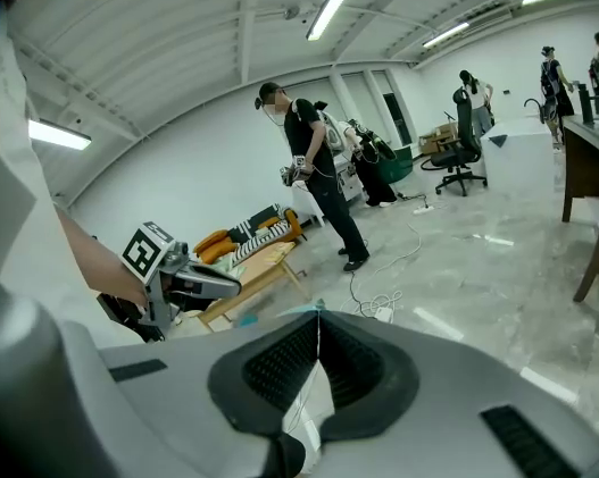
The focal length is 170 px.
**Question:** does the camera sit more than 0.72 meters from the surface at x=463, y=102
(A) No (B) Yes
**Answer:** B

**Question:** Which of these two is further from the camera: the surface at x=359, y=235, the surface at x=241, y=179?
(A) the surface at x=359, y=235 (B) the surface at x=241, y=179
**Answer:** B

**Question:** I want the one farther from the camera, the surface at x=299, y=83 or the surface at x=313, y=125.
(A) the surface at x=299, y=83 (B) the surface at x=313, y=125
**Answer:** A

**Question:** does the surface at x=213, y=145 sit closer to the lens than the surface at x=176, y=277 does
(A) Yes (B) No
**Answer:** B

